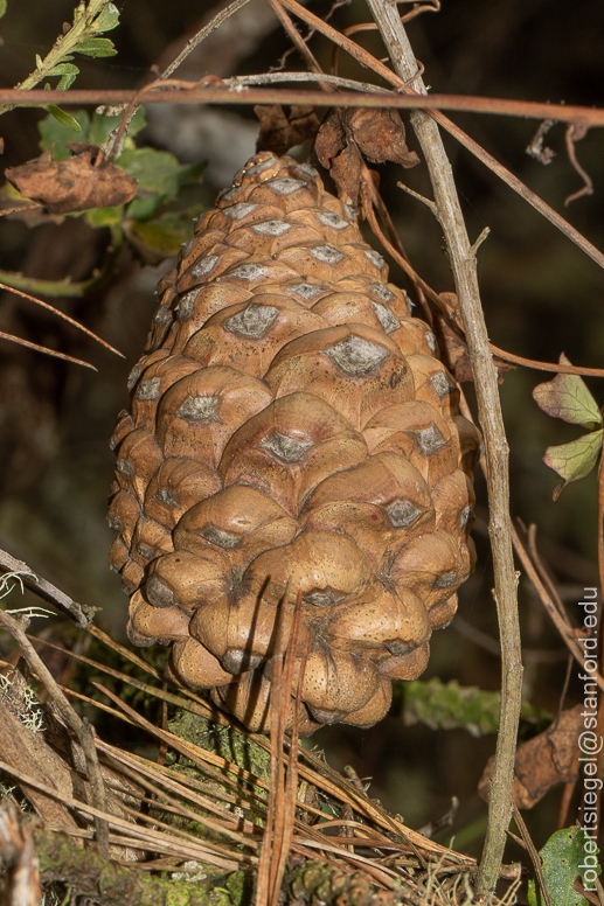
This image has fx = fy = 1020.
| the large brown pine cone at 292,461 size along longest axis | 4 inches. |
| the withered leaf at 73,180 size along longest axis | 1 inch. |
| straight-line distance the ivy shaped leaf at 568,399 to the withered leaf at 73,180 | 4 inches. |
| depth at the large brown pine cone at 292,461 | 7 inches. |
